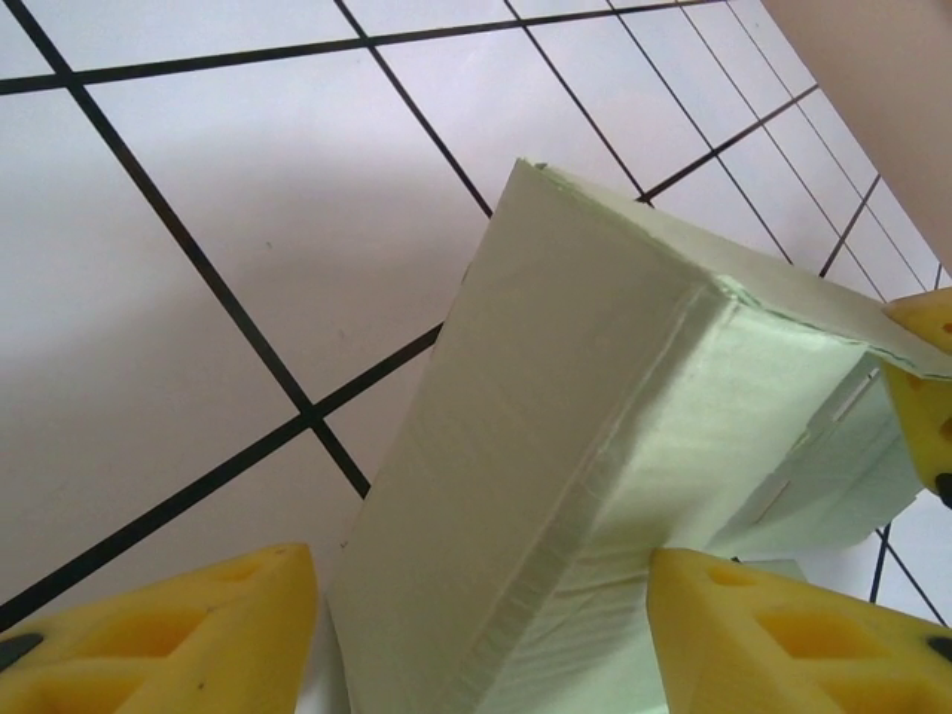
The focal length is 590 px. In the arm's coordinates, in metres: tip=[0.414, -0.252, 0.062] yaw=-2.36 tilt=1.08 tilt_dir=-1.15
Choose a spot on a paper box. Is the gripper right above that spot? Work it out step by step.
Paper box: at (632, 368)
Where the gripper would land: (482, 574)
Gap right in the image ~ -0.008 m (as if seen from straight overhead; perspective puts the point's pixel right of the landing spot)
Gap up in the image ~ 0.016 m
Image right, in the arm's axes = (cos(yaw), sin(yaw)) = (cos(-2.36), sin(-2.36)) = (-0.710, -0.704)
Image up, in the arm's axes = (-sin(yaw), cos(yaw)) = (0.704, -0.710)
Move = gap right * image right + gap up * image up = -0.008 * (-0.710, -0.704) + 0.016 * (0.704, -0.710) = (0.017, -0.006) m
Goal = tip + move = (0.414, -0.252) + (0.017, -0.006) = (0.431, -0.258) m
Distance to move = sqrt(0.017**2 + (-0.006)**2) = 0.018 m
Lined up (within 0.02 m)? 0.018 < 0.02, so yes
